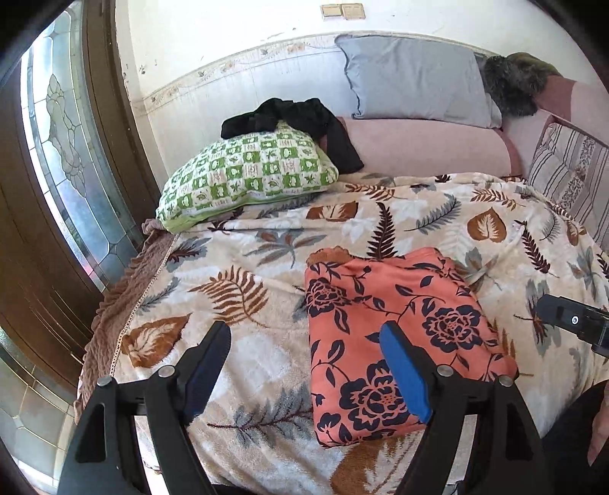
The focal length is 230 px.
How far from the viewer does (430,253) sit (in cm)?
35.0

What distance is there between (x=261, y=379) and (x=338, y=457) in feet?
0.443

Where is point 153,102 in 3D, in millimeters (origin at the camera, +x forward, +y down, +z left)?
(777, -789, 743)

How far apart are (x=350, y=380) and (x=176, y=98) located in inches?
48.59

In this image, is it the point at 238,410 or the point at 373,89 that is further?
the point at 373,89

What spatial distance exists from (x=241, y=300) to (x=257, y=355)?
11.7 cm

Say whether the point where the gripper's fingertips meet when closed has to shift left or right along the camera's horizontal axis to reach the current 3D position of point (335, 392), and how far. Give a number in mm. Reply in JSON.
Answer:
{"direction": "right", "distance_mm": 30}

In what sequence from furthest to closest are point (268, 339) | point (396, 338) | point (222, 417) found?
point (268, 339), point (222, 417), point (396, 338)

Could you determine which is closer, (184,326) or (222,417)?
(222,417)

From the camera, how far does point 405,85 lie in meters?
0.596

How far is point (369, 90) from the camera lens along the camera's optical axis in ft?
2.081

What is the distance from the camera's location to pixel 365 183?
25.93 inches

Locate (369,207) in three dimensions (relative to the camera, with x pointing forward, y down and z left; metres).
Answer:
(0.543, -0.130, -0.161)

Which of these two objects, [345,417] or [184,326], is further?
[184,326]

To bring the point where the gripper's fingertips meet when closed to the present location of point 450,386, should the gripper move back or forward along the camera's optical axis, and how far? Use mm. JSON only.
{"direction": "back", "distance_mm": 70}

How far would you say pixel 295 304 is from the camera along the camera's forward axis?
357 mm

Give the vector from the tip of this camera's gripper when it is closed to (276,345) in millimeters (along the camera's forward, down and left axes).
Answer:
(166, 78, 35)

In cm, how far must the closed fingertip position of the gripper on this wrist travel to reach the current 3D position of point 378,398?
12.0

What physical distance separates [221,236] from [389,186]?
0.503m

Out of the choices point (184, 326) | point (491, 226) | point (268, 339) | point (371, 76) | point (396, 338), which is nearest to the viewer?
point (396, 338)

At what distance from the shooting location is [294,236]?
514 mm

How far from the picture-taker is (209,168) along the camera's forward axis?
54.4 cm

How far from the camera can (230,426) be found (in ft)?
0.706

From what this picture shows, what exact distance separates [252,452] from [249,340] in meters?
0.157

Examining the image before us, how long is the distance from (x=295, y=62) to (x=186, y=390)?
3.414 feet

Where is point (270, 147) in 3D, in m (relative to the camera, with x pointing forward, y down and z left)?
(0.560, -0.300, 0.088)

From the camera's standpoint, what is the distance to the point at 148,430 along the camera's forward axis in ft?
0.660
